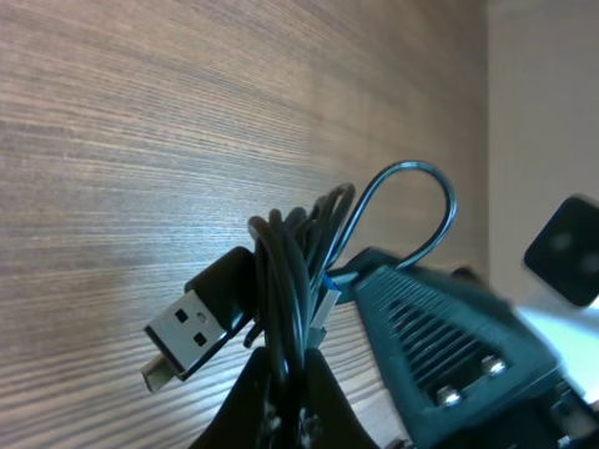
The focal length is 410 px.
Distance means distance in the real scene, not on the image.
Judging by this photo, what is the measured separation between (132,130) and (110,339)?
0.131 metres

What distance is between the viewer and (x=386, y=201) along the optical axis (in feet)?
1.651

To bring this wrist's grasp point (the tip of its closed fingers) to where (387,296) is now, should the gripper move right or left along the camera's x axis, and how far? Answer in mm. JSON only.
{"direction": "right", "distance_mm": 35}

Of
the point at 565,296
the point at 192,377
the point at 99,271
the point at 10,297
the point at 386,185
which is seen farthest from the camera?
the point at 386,185

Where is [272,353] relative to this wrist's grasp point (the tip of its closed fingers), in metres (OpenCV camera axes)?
(-0.003, -0.006, -0.008)

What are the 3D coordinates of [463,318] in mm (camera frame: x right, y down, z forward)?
(61, 35, 150)

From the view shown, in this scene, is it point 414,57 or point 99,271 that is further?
point 414,57

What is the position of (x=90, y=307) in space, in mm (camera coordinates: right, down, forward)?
(-123, 49, 234)

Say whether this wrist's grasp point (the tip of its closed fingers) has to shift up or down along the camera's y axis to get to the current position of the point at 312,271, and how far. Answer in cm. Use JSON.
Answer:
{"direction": "up", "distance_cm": 2.2}

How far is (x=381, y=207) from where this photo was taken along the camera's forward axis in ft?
1.616

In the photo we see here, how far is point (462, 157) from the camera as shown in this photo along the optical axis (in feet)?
2.316

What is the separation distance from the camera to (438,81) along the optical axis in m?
0.630

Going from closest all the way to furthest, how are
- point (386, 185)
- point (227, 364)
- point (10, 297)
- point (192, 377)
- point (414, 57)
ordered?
point (10, 297), point (192, 377), point (227, 364), point (386, 185), point (414, 57)

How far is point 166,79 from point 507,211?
0.732 metres

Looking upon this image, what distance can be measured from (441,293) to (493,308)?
0.082ft

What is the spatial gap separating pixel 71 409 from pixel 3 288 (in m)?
0.080

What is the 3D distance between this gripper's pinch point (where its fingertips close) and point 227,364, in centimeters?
23.6

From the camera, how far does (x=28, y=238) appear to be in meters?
0.210

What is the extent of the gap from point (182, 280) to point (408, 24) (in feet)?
1.548

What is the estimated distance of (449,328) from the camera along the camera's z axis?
152 millimetres

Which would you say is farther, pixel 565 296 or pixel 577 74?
pixel 577 74

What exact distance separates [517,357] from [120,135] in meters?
0.240

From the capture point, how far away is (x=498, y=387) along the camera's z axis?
0.510 ft

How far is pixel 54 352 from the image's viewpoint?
0.219m

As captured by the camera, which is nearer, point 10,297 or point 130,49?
point 10,297

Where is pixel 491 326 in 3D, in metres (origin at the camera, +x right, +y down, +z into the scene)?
(0.071, 0.038, 0.151)

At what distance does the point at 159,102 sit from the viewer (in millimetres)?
268
